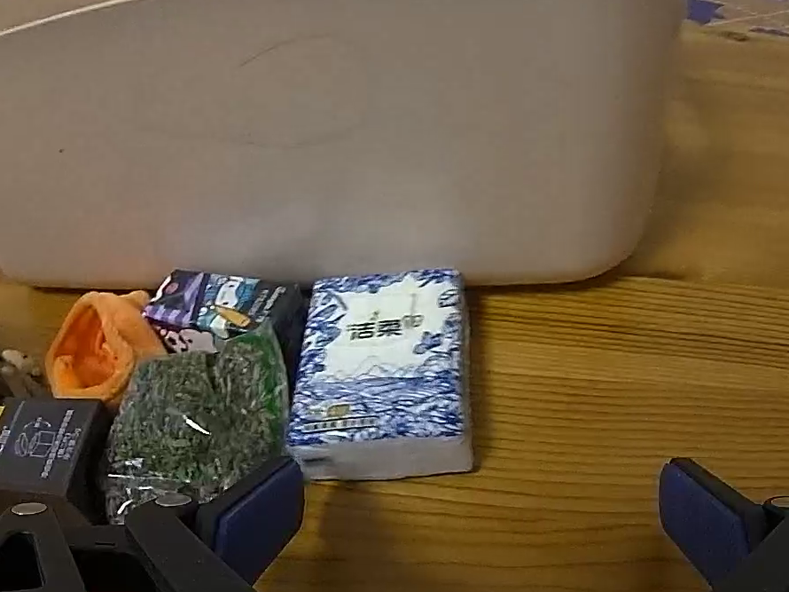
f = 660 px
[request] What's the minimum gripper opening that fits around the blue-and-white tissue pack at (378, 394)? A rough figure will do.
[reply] The blue-and-white tissue pack at (378, 394) has a width of 5 centimetres.
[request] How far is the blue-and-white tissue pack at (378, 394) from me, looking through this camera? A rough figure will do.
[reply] The blue-and-white tissue pack at (378, 394) sits 17 centimetres from the camera.
